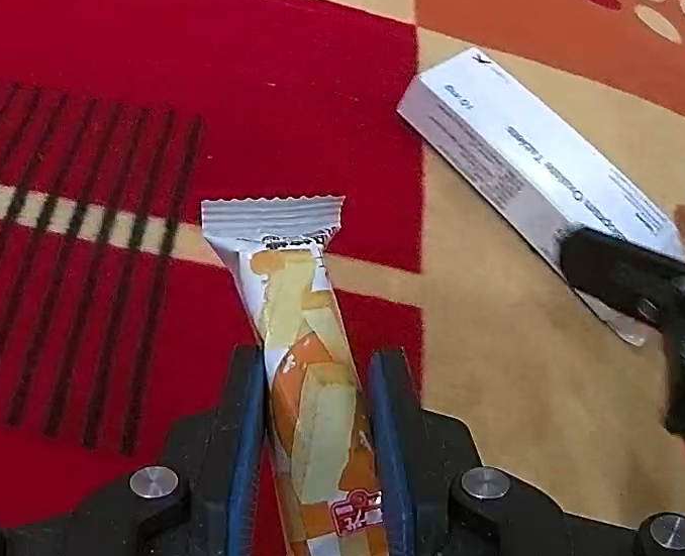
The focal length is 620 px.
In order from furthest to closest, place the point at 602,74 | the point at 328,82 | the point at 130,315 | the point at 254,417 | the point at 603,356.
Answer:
the point at 602,74, the point at 328,82, the point at 603,356, the point at 130,315, the point at 254,417

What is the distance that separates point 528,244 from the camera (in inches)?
8.40

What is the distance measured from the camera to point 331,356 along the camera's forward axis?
0.116 m

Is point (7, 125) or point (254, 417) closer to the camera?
point (254, 417)

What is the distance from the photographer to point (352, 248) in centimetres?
19.0

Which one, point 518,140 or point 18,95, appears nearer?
point 18,95

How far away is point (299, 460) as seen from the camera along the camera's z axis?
0.111 m

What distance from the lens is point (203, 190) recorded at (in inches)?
7.21

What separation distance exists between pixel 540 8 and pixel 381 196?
0.170 meters

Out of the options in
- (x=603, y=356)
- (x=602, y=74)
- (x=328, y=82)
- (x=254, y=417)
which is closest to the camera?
(x=254, y=417)

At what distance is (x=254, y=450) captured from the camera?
94 mm

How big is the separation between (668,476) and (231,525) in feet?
0.555

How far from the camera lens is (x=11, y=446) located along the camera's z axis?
0.133 metres

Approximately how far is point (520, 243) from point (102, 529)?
176 mm

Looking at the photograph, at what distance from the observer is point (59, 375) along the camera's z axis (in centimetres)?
14.5

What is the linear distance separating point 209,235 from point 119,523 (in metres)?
0.073

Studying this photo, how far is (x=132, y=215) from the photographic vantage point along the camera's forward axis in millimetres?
172

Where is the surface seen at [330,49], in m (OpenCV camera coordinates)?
(-0.004, -0.088, 0.230)

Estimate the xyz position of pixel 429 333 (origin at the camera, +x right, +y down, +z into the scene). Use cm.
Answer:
(2.6, 1.7, 18.4)

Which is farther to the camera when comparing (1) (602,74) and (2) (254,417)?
(1) (602,74)

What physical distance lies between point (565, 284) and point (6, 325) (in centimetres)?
17.8

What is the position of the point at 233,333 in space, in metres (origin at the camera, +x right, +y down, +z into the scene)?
(-0.029, 0.015, 0.165)

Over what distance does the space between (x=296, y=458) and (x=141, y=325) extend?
68 millimetres
